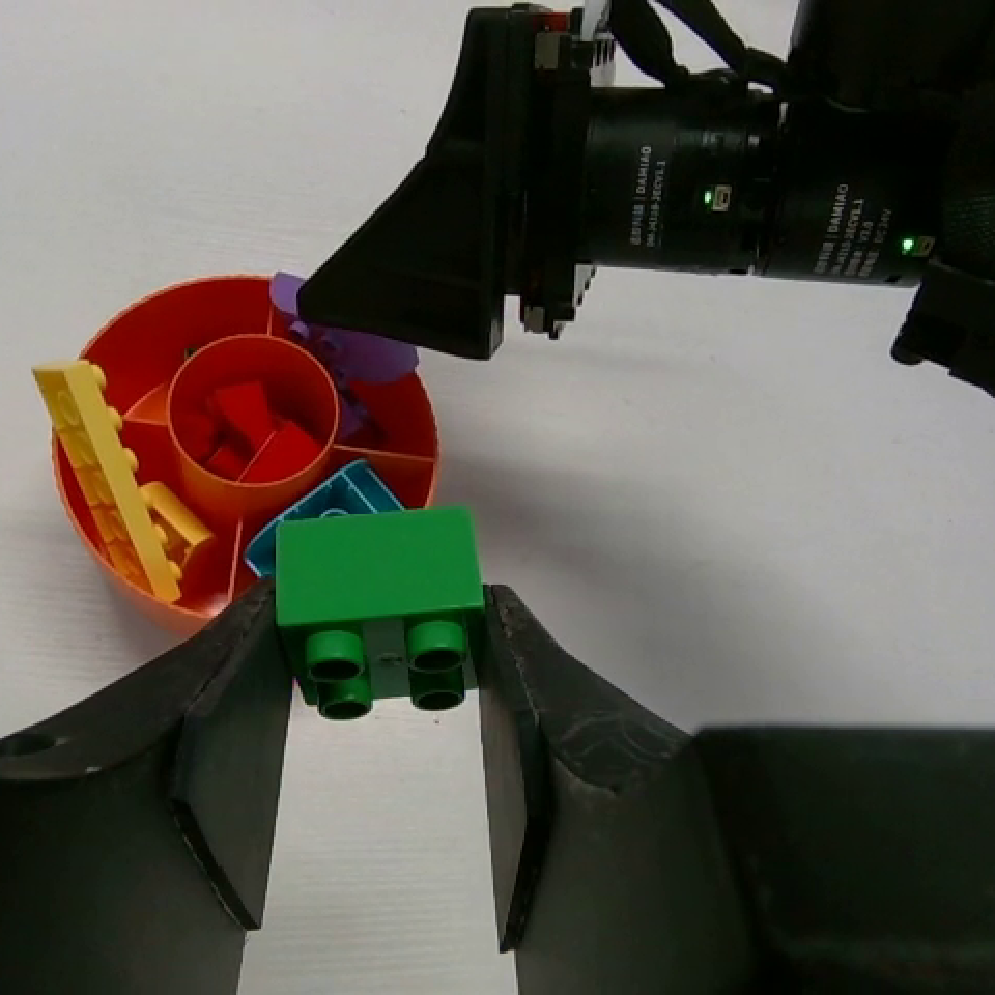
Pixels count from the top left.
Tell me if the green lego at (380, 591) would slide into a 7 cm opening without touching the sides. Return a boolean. true
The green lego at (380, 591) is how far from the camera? 12.6 cm
